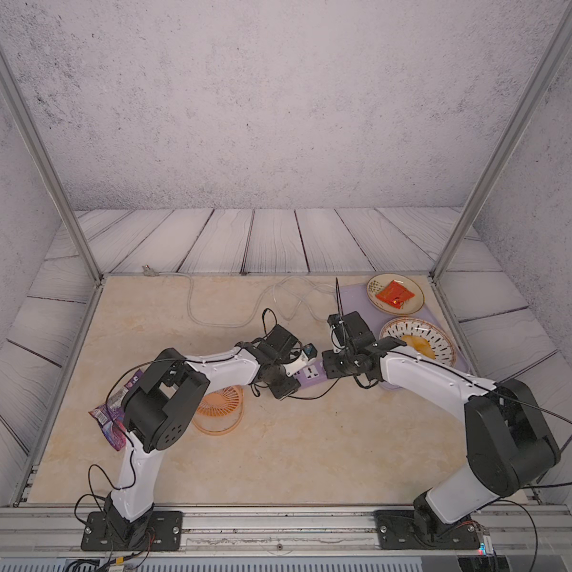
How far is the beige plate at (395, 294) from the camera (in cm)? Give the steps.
Real span ~ 18.0 cm
Edge pixels: (366, 294), (424, 294)
Apparent span = 424 - 366 = 58 px
Focal length ~ 360 px
Distance from the camera = focal length * real span / apparent span = 360 * 18.0 / 58 = 111.7 cm
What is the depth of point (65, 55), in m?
0.781
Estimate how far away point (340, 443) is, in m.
0.865
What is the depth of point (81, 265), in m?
1.187
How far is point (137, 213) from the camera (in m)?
1.089
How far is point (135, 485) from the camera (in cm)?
58.7
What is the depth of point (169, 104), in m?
0.864
